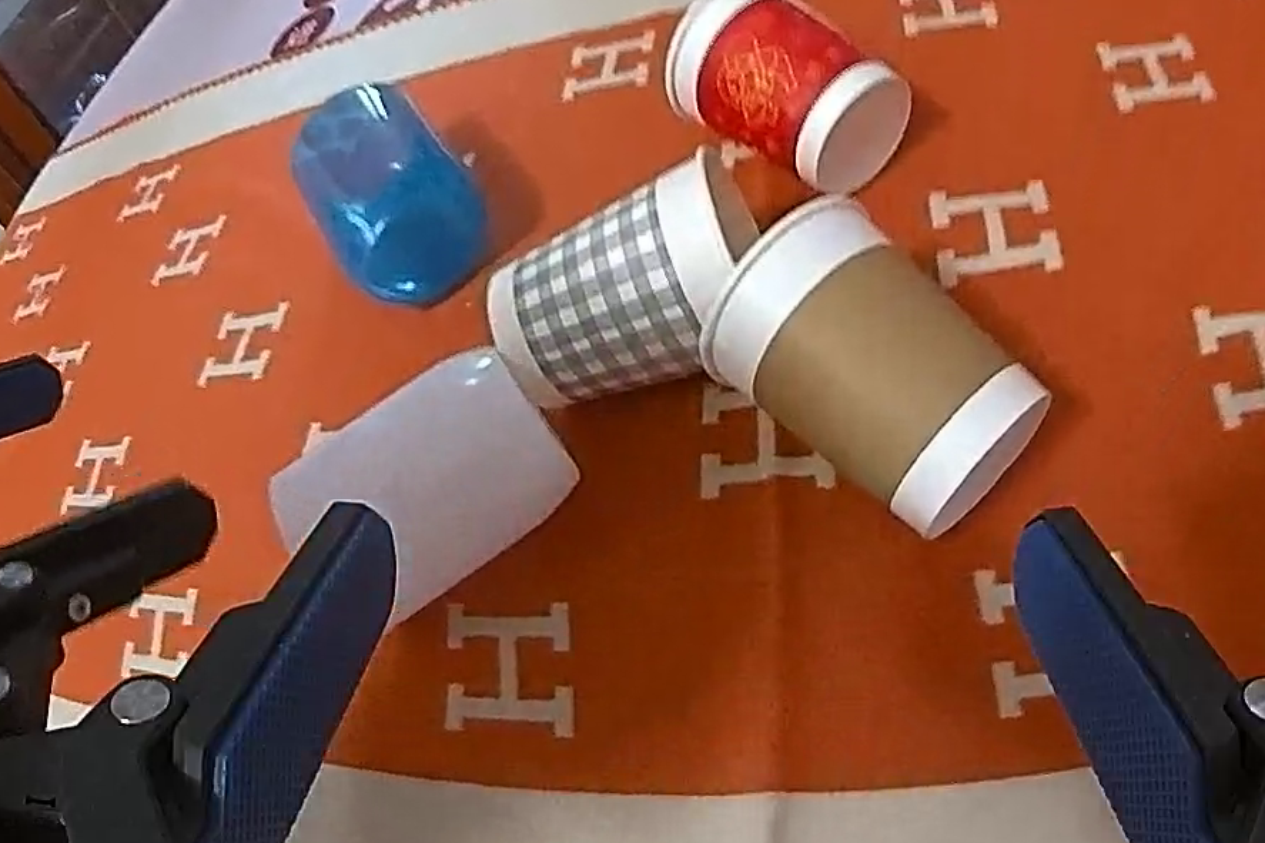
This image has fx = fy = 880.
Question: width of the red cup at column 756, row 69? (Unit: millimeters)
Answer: My estimate is 57 millimeters.

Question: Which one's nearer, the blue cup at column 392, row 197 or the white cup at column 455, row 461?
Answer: The white cup.

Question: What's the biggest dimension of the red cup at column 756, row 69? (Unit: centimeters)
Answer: around 9.9 centimeters

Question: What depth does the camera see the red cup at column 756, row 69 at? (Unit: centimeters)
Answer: Its depth is about 32.3 centimeters.

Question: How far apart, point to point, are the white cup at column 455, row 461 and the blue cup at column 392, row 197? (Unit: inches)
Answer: approx 5.4 inches

